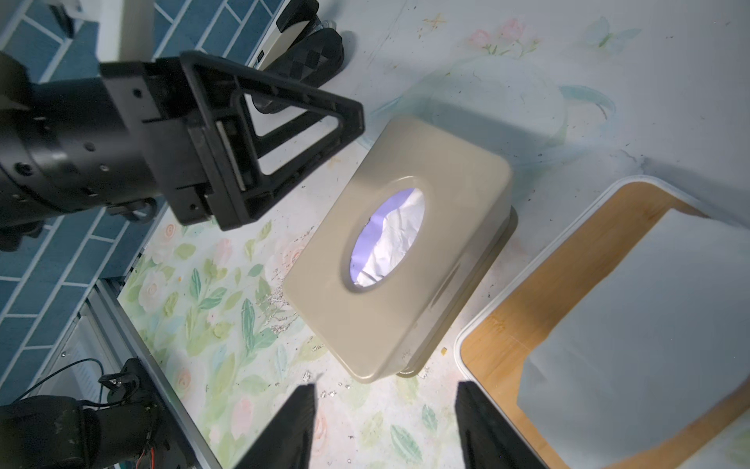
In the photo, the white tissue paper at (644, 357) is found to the right of the gripper.
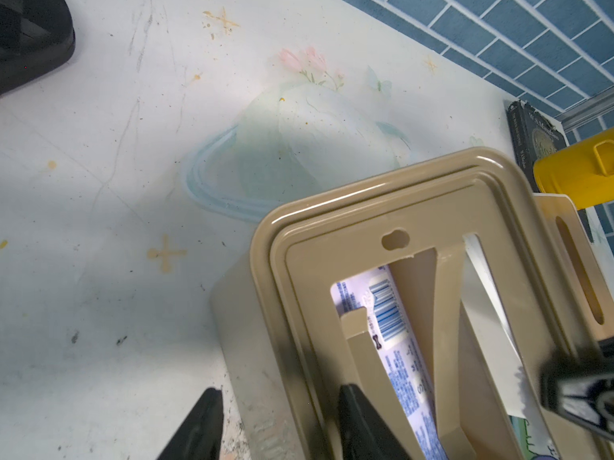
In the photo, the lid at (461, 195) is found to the right of the gripper.
